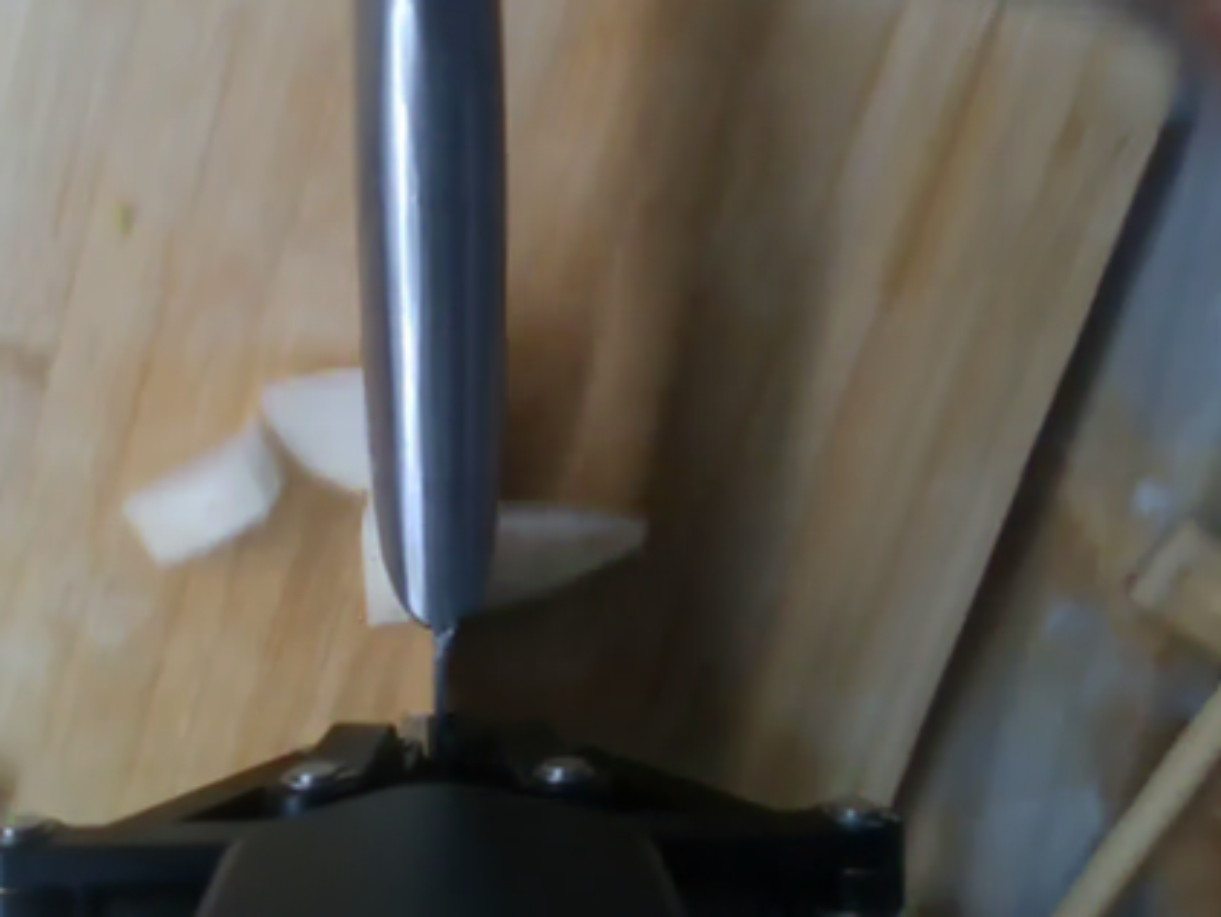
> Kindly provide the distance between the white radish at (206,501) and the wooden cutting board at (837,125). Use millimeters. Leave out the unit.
144
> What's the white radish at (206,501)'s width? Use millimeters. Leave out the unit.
17
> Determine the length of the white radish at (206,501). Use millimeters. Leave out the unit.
32
